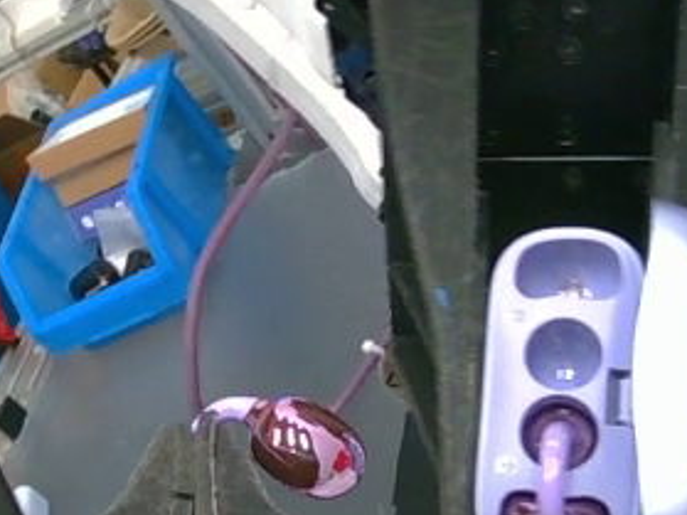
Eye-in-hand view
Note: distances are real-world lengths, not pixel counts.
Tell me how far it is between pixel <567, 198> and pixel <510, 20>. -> 4.1 centimeters
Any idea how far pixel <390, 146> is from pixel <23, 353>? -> 74.6 centimeters
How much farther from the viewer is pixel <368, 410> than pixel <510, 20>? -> 38.8 centimeters
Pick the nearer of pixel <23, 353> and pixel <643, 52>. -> pixel <643, 52>
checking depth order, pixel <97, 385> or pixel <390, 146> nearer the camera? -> pixel <390, 146>
